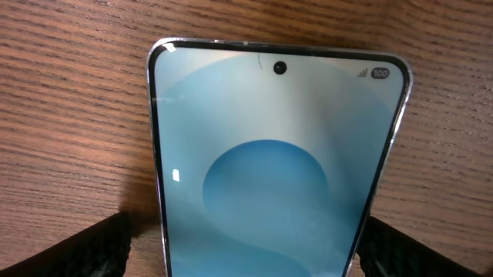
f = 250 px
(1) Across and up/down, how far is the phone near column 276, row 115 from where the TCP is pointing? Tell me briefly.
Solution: Approximately 0.4 in right and 1.8 in up.
